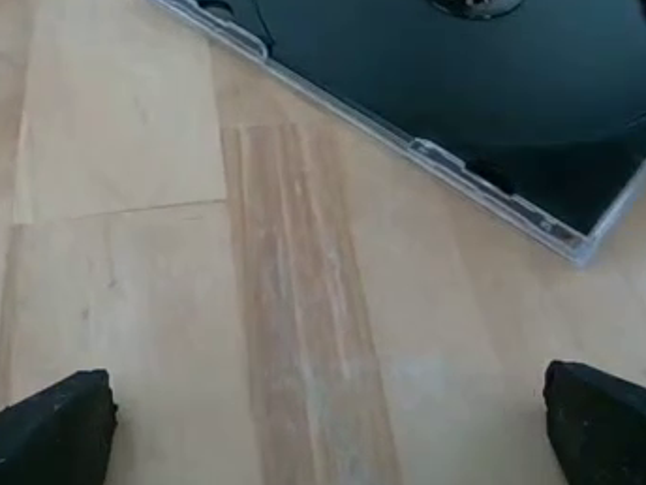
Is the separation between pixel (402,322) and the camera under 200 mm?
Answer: yes
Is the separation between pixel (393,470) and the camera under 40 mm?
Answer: no
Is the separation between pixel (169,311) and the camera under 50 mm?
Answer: no
